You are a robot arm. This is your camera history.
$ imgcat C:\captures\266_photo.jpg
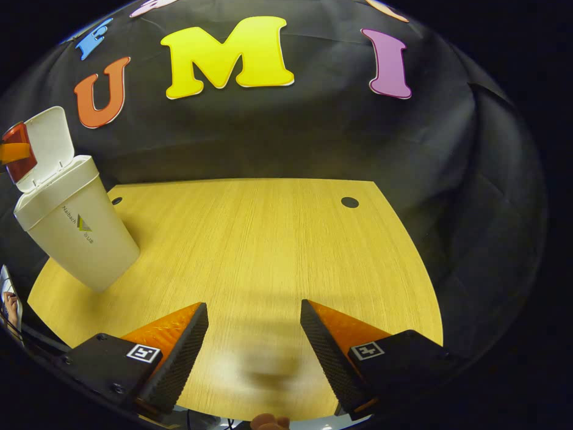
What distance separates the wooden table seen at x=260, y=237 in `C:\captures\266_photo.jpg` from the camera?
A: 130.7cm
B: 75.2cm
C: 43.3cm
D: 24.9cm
C: 43.3cm
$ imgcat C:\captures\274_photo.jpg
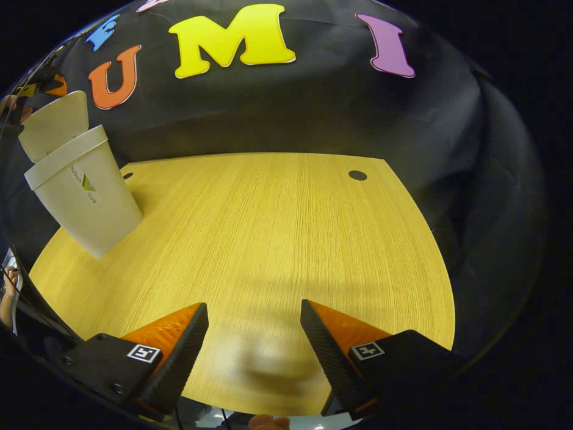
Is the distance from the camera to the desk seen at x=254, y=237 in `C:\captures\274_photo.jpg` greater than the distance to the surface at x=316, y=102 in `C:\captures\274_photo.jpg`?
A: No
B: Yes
A: No
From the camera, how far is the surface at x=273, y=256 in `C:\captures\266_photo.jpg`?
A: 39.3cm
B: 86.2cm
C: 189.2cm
A: 39.3cm
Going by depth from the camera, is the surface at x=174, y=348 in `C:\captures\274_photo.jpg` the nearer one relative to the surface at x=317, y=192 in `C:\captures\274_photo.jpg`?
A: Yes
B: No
A: Yes
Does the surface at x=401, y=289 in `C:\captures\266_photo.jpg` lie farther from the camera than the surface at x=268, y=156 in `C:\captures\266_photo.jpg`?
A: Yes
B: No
B: No
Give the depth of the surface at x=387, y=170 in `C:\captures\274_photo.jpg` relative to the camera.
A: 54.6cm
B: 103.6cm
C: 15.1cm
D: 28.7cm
A: 54.6cm
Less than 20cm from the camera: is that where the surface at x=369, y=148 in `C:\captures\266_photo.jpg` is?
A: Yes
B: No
B: No
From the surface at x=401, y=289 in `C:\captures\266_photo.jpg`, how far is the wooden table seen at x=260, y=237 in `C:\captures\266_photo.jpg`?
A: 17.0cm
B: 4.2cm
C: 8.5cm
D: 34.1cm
D: 34.1cm
